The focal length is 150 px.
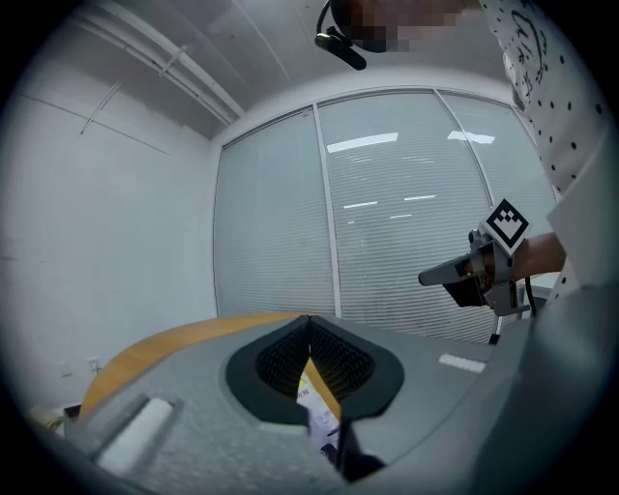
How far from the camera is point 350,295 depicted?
2.686 ft

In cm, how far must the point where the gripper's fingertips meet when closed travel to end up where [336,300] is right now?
78.3

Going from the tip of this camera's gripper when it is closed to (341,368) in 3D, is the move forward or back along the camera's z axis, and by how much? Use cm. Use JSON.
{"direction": "back", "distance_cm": 4.0}

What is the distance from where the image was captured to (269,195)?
1059 millimetres

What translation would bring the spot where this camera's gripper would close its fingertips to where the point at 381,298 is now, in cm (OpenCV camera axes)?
(40.4, 24.6, 65.2)

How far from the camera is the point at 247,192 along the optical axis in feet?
3.73

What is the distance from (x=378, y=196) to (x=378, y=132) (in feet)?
1.66

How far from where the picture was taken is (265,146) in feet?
3.70

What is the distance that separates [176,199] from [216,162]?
1.960 ft

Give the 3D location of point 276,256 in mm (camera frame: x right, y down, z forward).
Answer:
(-234, 73, 999)

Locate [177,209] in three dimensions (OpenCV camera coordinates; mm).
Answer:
(-1200, -336, 1035)

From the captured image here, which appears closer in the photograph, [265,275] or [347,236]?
[347,236]

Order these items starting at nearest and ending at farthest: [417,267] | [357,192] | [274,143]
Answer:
[417,267]
[357,192]
[274,143]

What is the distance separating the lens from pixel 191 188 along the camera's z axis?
1.17 metres

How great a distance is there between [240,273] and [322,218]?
2.520 ft

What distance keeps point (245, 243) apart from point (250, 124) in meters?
1.29

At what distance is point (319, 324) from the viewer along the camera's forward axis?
0.304 feet

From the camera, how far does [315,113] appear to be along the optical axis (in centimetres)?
98.3

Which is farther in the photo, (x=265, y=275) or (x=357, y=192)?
(x=265, y=275)

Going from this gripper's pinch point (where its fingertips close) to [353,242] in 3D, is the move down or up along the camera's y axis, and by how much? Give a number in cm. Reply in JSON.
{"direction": "up", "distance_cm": 7.7}

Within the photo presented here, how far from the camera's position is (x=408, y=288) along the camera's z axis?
717 mm

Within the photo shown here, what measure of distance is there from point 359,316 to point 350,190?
770 mm

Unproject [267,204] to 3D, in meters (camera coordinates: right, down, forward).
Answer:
(-0.320, -0.317, 1.058)

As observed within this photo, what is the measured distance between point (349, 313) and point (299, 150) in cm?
121.1

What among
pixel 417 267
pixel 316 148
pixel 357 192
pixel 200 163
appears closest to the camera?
pixel 417 267

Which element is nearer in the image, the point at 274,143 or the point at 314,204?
the point at 314,204

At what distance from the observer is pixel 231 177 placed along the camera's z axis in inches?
48.23
